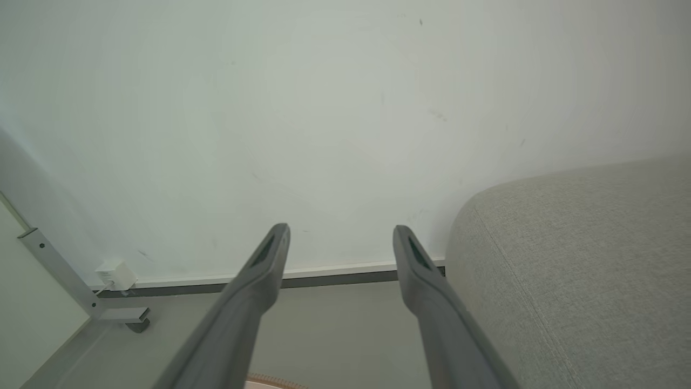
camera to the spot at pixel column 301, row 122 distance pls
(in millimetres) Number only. 553
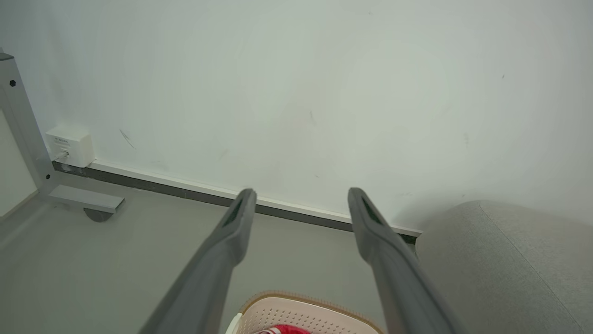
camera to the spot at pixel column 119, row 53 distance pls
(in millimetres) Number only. 491
